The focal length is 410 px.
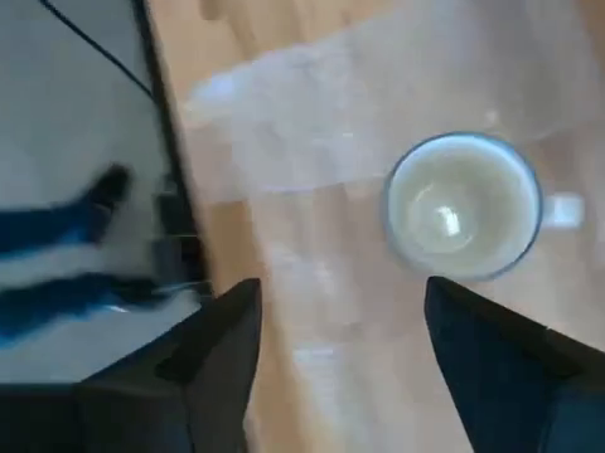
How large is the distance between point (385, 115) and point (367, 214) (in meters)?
0.085

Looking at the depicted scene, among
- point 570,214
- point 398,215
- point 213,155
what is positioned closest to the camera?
point 398,215

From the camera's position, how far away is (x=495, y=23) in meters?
0.323

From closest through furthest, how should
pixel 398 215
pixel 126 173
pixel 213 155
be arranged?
pixel 398 215
pixel 213 155
pixel 126 173

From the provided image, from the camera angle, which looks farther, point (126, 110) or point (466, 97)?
point (126, 110)

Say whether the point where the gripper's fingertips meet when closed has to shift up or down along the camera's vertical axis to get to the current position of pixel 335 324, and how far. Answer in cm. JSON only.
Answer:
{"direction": "down", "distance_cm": 6.4}

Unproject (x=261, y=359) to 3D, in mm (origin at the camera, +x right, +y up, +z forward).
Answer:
(-36, -117, 361)

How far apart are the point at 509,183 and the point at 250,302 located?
0.622 feet

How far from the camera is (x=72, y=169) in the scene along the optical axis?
1.377 metres

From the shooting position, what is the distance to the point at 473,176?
0.765 ft

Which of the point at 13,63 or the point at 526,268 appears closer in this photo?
the point at 526,268

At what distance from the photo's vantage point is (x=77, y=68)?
1.399 metres

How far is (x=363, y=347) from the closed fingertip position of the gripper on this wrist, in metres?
0.247

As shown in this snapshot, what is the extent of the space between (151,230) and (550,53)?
1.191m

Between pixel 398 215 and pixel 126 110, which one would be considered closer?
pixel 398 215

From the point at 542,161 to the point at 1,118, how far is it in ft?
5.699

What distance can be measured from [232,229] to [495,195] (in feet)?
0.745

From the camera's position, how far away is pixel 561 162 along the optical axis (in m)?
0.306

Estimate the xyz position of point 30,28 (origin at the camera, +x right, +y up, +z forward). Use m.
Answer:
(-0.962, 0.704, 1.458)

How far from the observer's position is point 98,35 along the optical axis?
4.550 ft

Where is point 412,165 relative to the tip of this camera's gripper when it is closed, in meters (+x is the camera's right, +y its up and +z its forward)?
(0.051, 0.055, 0.128)

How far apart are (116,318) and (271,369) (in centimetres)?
111.8

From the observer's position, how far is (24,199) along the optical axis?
1.417 m

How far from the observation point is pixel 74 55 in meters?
1.405

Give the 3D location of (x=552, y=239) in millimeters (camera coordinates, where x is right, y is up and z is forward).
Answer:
(190, -10, 305)

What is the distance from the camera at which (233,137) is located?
0.378 m

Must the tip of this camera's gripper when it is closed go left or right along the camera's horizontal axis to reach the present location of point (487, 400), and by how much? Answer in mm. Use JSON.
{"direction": "right", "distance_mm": 23}
